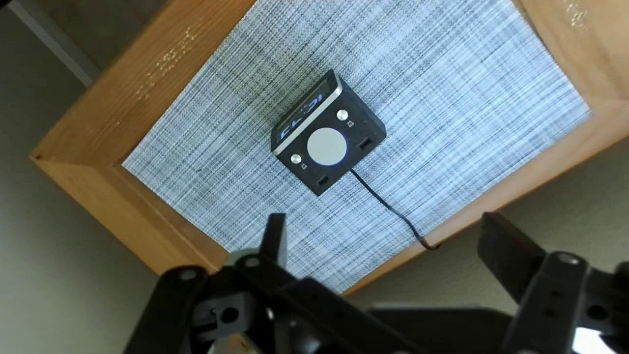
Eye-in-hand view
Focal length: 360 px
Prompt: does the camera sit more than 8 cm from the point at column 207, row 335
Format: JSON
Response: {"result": true}

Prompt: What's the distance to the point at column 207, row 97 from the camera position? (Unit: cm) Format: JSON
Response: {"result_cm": 41.0}

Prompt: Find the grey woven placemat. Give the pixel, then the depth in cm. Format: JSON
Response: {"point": [211, 137], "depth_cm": 43.0}

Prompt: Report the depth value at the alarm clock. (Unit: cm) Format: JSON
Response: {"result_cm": 35.6}

